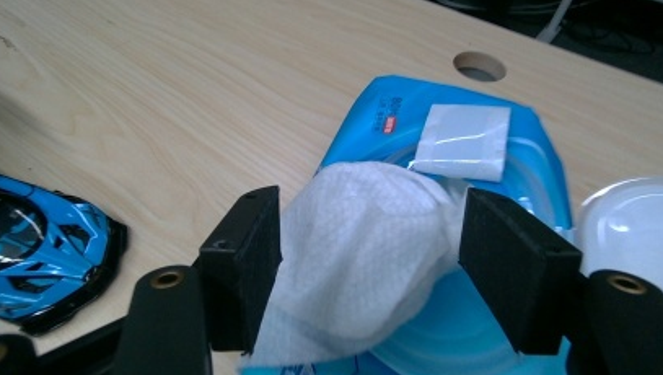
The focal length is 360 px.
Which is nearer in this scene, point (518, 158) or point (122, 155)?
point (518, 158)

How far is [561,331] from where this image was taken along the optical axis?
0.069 m

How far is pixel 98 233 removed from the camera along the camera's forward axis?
194mm

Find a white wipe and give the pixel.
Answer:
(359, 242)

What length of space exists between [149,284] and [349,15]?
1.242ft

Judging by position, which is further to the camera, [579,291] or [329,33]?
[329,33]

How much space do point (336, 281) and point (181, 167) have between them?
0.183 meters

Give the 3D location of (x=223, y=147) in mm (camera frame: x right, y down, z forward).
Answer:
(-78, -29, 259)

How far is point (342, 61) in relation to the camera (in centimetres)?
32.9

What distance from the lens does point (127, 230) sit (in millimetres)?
216

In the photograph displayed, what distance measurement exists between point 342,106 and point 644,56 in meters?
1.531

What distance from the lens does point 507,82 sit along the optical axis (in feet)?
1.039

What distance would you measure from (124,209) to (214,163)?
0.205 feet

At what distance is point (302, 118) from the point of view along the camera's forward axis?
280 millimetres

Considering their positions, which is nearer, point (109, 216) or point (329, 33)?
point (109, 216)

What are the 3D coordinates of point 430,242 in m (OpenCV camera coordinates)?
(0.030, 0.017, 0.108)

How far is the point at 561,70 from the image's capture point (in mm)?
330

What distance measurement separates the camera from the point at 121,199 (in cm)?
23.0
